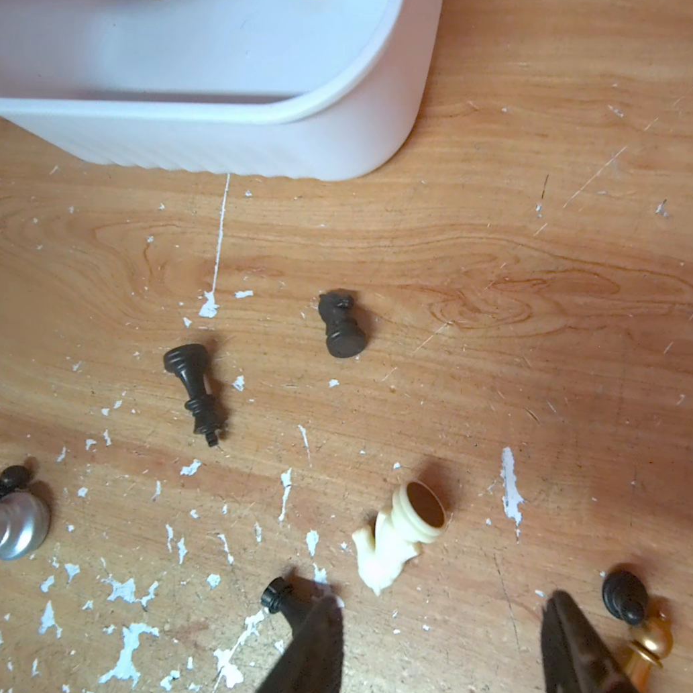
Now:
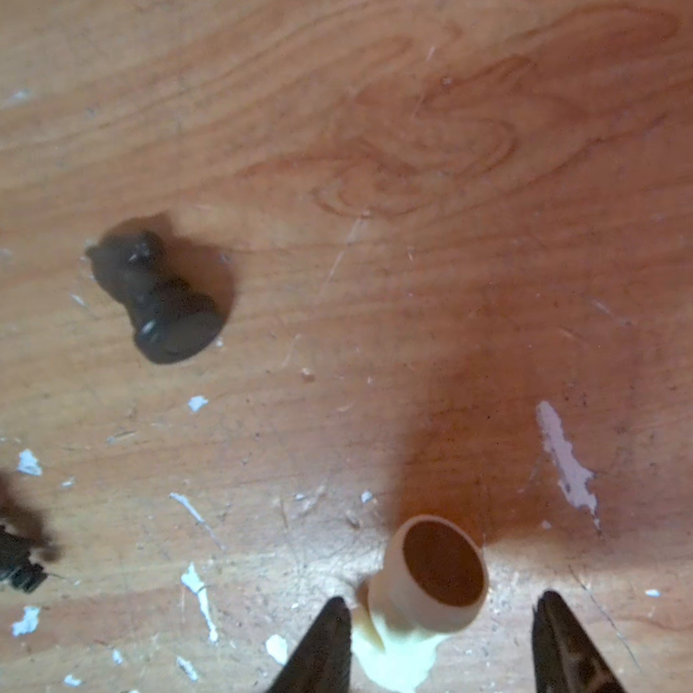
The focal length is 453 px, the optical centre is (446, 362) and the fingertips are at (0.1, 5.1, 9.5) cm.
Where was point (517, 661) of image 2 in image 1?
[445, 607]
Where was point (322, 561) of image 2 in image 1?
[358, 494]
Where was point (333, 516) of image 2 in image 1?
[375, 470]
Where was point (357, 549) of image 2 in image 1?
[380, 494]
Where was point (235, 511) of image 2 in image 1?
[326, 447]
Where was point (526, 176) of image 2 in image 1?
[531, 331]
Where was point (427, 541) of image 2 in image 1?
[420, 493]
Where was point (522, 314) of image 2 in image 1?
[509, 396]
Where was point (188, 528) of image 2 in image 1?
[298, 448]
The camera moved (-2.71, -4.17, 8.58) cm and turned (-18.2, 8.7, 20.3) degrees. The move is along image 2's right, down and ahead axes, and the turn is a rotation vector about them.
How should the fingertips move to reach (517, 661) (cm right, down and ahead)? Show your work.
In image 1: (445, 607)
Lens distortion: small
Without the rotation = (445, 607) rotated by (18.2, -8.7, -20.3) degrees = (433, 444)
Shift in y = 444 - 661 = -217 px
Pixels from centre = 444 - 362 = 82 px
Depth = (focal length * move down - pixels from centre * move ahead) / shift = (453 * (-4.17) - 82 * 8.58) / (-217) = (-1889.01 - 703.56) / (-217) = -2592.57 / (-217) = 11.9 cm
Right of the camera ≈ 1.9 cm
Down from the camera ≈ 7.3 cm
From the fingertips = (right, down, depth) - fingertips = (1.9, 7.3, 11.9) - (0.1, 5.1, 9.5) = (1.8, 2.2, 2.4) cm
If I closed now, would that point be between the fingertips? no
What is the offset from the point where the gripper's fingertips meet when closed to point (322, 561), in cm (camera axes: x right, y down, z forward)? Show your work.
In image 1: (358, 494)
Lens distortion: small
Without the rotation = (358, 494) rotated by (18.2, -8.7, -20.3) degrees = (318, 385)
Shift in y = 385 - 561 = -176 px
Pixels from centre = 385 - 362 = 23 px
Depth = (focal length * move down - pixels from centre * move ahead) / shift = (453 * (-4.17) - 23 * 8.58) / (-176) = (-1889.01 - 197.34) / (-176) = -2086.35 / (-176) = 11.9 cm
Right of the camera ≈ -3.3 cm
Down from the camera ≈ 4.9 cm
From the fingertips = (right, down, depth) - fingertips = (-3.3, 4.9, 11.9) - (0.1, 5.1, 9.5) = (-3.4, -0.2, 2.4) cm
If I closed now, would that point be between the fingertips? no
